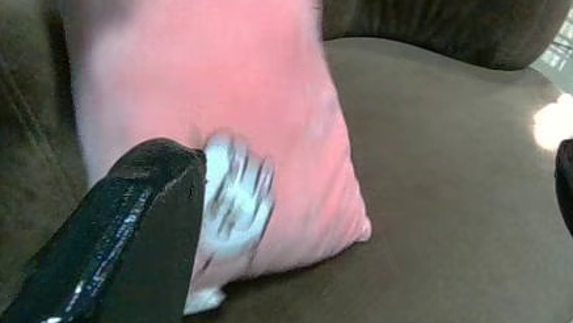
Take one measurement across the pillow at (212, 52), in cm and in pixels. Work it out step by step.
Real span ≈ 19.3 cm
Opposite edges: (72, 79), (319, 32)
Span in pixels = √((319 - 72)² + (79 - 32)²) = 251 px
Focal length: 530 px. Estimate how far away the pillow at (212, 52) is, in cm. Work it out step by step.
Distance = focal length · real span / span in pixels = 530 · 19.3 / 251 = 40.8 cm
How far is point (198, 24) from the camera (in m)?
0.378
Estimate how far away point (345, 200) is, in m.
0.453
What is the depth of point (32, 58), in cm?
36.7
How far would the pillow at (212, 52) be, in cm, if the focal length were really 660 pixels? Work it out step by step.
Distance = focal length · real span / span in pixels = 660 · 19.3 / 251 = 50.7 cm
